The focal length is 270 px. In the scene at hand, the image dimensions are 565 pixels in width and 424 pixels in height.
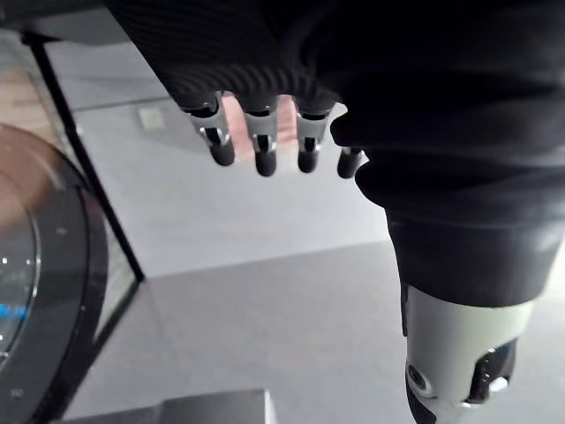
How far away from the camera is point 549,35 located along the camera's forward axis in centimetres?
3.6

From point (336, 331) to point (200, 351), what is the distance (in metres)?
0.51

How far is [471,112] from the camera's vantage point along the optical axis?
0.131ft

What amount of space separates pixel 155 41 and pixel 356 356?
1033mm

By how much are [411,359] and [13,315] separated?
261 millimetres

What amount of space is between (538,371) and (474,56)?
1.05 metres

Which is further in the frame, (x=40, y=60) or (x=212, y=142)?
(x=40, y=60)

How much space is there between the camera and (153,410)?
0.884 feet

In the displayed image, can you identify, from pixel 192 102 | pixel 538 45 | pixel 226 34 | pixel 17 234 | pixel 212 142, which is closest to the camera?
pixel 538 45

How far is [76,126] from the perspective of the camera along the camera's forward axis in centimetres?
112.1

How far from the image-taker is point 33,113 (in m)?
0.97

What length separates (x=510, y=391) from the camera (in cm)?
70.0

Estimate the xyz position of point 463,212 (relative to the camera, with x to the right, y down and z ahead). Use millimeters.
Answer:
(29, -1, 45)

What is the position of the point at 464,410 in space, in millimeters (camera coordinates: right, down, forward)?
(55, 60, 85)

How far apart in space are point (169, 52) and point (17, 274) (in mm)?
225

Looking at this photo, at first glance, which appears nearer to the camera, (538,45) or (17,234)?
(538,45)

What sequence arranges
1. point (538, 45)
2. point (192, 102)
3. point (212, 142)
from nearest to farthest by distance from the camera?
point (538, 45) → point (192, 102) → point (212, 142)

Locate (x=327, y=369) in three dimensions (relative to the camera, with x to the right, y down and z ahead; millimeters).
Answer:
(125, 496, 895)

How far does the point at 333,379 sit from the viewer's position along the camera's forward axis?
0.86 m

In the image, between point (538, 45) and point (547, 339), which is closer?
point (538, 45)

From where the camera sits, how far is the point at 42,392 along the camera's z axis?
185 mm

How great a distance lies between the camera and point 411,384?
0.10 meters

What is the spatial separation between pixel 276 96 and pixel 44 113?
4.428 ft
